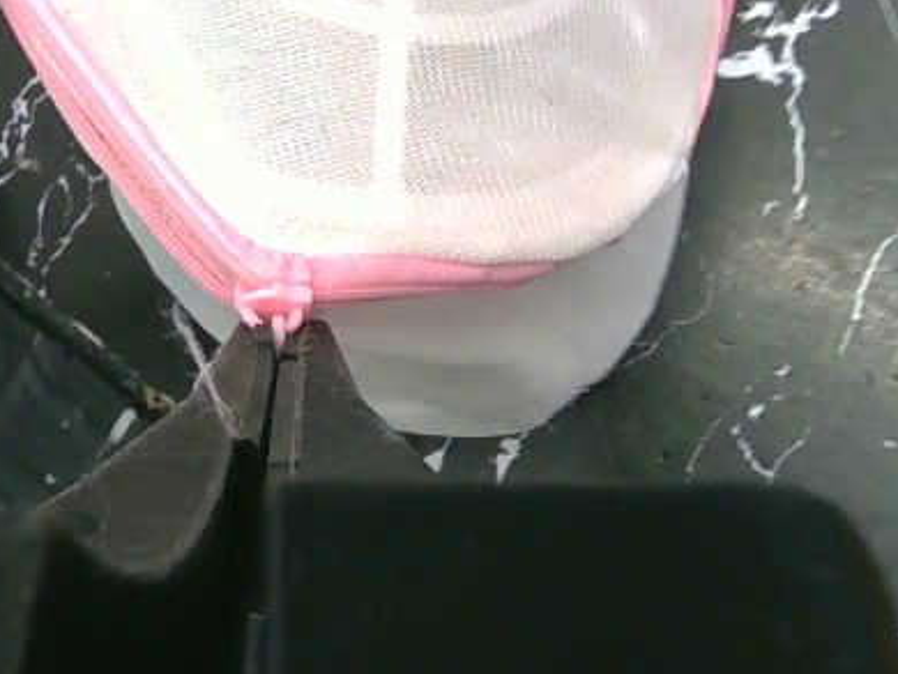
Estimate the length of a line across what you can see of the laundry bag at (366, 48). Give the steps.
Real size: about 12.7 cm
Edges: (24, 48), (719, 48)
Size in pixels = 719 - 24 = 695 px
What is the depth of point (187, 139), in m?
0.151
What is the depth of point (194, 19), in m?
0.158
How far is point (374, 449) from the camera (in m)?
0.093
